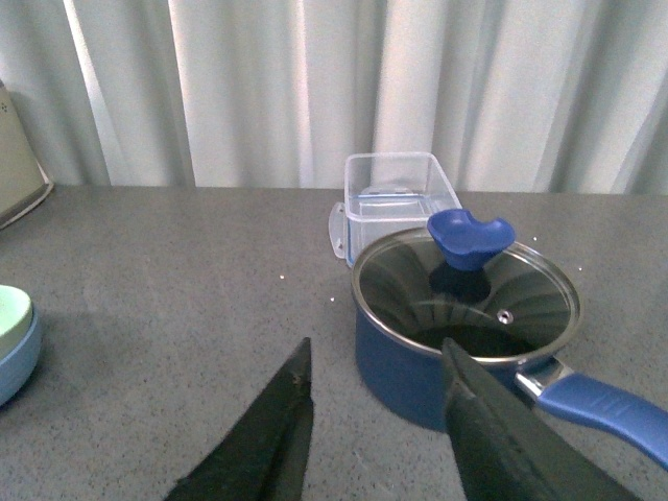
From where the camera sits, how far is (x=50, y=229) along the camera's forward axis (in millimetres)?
594

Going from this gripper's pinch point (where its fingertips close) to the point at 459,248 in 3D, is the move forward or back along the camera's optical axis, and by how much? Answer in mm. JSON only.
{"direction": "forward", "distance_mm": 191}

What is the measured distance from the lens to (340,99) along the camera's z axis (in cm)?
62.8

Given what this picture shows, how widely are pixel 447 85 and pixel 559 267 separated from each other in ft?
1.286

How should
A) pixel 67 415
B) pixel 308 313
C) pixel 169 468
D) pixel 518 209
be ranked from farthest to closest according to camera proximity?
pixel 518 209 → pixel 308 313 → pixel 67 415 → pixel 169 468

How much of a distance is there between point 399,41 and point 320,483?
1.794 feet

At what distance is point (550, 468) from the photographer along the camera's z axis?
6.2 cm

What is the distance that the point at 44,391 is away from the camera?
0.346 metres

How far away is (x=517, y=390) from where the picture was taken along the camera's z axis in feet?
0.917

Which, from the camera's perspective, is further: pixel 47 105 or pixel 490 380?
pixel 47 105

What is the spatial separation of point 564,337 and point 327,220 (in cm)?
39.2

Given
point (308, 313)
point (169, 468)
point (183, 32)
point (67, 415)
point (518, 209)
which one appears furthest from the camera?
point (518, 209)

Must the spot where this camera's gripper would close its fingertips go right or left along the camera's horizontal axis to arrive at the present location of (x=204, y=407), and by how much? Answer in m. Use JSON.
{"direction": "left", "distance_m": 0.113}

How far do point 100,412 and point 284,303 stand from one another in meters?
0.194

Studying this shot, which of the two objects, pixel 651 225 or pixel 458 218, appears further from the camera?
pixel 651 225

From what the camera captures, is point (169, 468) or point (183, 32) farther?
point (183, 32)

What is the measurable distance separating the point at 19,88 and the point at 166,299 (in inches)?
18.26

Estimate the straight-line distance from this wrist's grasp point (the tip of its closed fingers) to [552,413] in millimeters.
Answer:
212

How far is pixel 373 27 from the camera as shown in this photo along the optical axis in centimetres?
58.9

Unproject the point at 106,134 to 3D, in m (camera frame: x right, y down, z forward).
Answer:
(-0.373, -0.199, 0.676)

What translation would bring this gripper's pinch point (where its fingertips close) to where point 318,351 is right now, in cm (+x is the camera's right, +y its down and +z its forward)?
(-2.2, 6.7, 28.7)

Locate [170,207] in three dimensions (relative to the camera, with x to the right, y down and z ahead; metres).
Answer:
(-0.258, -0.076, 0.653)

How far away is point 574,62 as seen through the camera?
0.596 meters

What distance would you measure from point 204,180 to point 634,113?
68.5 cm

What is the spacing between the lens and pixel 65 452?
30.0cm

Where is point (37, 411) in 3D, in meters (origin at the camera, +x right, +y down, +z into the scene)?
(-0.238, 0.125, 0.329)

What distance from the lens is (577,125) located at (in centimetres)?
66.6
